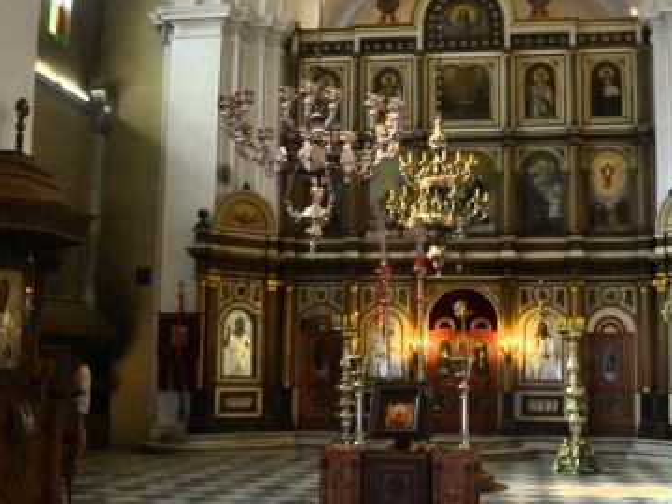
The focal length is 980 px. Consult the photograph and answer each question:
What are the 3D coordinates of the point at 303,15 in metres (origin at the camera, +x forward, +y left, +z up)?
(21.63, 0.72, 5.23)

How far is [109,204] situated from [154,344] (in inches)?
100

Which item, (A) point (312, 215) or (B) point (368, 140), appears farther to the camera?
(B) point (368, 140)

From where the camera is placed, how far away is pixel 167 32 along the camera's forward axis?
16.9 metres

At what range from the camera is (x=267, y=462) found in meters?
14.2

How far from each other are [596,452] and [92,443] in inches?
321

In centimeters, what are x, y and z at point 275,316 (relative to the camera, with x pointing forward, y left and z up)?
(1703, 104, -111)

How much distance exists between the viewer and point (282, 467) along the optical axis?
13.5 m

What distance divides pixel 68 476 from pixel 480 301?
9768 millimetres

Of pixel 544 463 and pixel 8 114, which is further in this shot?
pixel 544 463

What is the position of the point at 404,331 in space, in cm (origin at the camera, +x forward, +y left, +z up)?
(1728, -121, -140)

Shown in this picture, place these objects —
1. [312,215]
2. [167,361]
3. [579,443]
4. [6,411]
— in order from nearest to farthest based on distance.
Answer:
1. [6,411]
2. [312,215]
3. [579,443]
4. [167,361]

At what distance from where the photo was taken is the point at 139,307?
16.4 metres

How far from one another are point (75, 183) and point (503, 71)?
7.67 m

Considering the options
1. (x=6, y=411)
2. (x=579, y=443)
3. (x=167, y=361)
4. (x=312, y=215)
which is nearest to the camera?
(x=6, y=411)

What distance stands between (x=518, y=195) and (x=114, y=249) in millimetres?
7069

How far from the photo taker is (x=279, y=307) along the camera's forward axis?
56.2ft

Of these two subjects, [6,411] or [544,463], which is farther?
[544,463]

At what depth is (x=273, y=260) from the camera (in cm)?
1688

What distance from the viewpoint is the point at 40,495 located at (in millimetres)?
8438

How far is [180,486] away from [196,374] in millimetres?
4598

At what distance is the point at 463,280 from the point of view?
56.1 ft

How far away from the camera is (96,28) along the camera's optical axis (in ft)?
56.5
